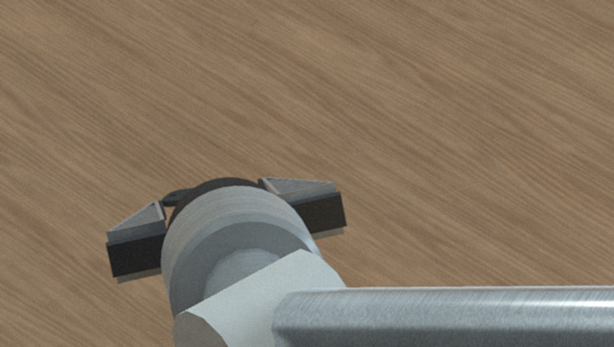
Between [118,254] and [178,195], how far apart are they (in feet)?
0.344

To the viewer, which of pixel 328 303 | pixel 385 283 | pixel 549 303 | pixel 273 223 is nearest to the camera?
pixel 549 303

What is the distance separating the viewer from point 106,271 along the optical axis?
154.4cm

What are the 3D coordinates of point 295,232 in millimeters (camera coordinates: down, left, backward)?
(26, 5, -927)

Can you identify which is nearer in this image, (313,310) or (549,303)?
(549,303)

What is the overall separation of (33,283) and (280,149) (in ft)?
0.775

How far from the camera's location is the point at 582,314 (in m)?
0.743

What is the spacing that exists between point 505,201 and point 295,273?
777 millimetres

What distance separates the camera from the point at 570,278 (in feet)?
5.095

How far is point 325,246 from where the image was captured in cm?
157.0

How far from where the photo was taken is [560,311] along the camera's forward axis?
75.0 centimetres

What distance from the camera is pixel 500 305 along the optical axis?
2.522ft

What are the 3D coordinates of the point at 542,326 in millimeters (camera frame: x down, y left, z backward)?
(55, -85, -751)

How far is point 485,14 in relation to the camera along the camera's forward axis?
178.3 cm

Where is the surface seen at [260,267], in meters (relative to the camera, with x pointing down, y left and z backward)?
(0.040, 0.020, -0.894)

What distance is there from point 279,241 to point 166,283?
5.7cm

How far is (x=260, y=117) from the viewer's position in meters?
1.676

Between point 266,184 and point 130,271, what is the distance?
3.99 inches

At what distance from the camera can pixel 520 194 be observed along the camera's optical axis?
161.9cm

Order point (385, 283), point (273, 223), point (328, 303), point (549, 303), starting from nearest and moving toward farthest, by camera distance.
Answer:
point (549, 303) < point (328, 303) < point (273, 223) < point (385, 283)

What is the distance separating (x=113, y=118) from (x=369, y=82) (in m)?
0.213
